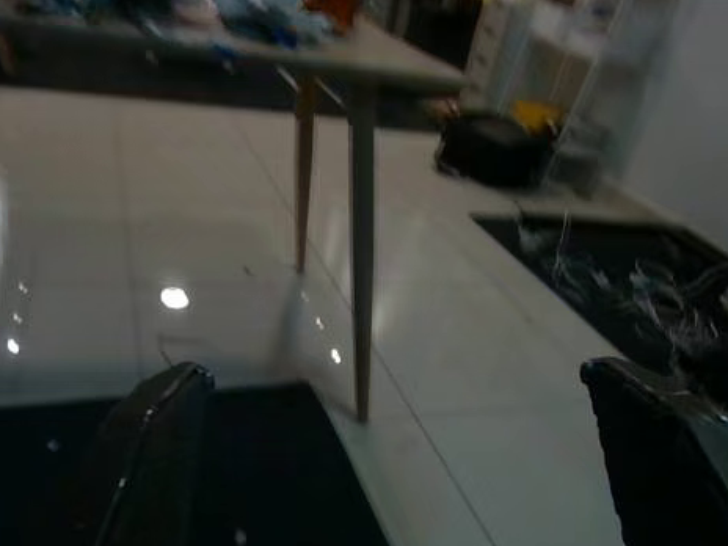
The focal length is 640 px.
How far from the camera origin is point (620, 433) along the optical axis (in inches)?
3.79

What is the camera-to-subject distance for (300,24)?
39.26 inches

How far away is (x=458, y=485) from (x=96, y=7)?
0.99 meters

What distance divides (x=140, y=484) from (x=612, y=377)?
7.5 cm

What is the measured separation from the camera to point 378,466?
3.886 ft

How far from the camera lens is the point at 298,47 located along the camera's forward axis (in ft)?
3.20

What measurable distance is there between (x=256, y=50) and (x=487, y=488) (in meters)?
0.86

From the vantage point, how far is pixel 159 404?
100mm

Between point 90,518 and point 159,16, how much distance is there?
1.00 metres

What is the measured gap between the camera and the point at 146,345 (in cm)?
135.7

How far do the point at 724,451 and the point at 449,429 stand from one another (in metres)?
1.29

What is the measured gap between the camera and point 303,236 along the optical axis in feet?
5.60

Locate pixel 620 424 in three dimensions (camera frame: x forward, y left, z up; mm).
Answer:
(97, -39, -23)

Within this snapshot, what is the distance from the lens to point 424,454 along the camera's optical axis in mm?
1241

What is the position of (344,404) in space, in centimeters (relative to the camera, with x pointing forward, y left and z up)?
(132.0, 4.1, -27.1)

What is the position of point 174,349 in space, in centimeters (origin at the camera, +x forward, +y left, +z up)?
(137.0, 40.6, -16.4)

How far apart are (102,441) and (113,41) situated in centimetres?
87.9

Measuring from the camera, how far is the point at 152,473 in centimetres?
8.4
